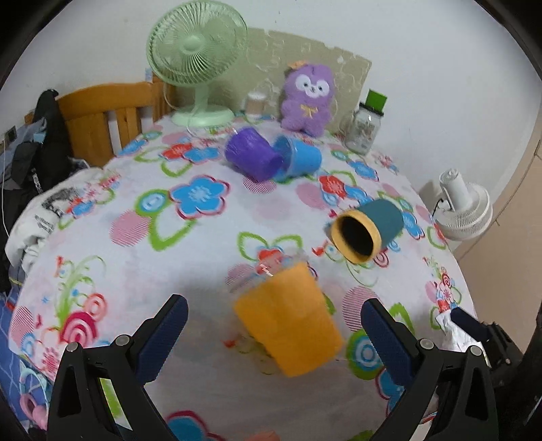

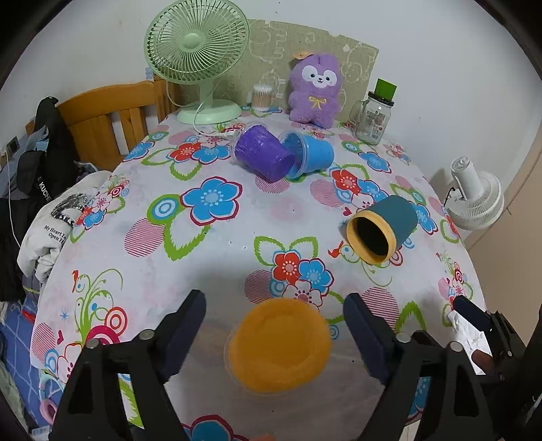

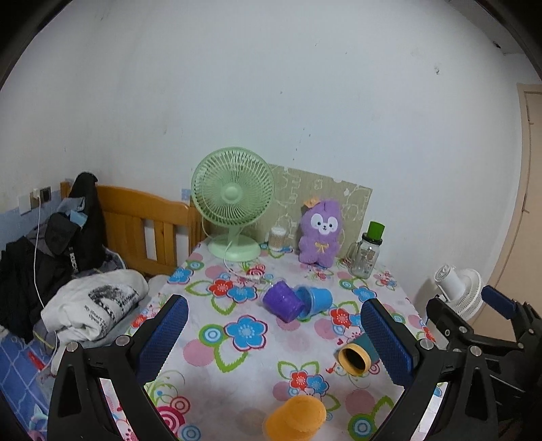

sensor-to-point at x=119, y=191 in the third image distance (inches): 26.9
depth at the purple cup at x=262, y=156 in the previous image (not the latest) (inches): 10.8
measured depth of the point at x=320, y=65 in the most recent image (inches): 20.8
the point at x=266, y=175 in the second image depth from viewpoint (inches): 11.5
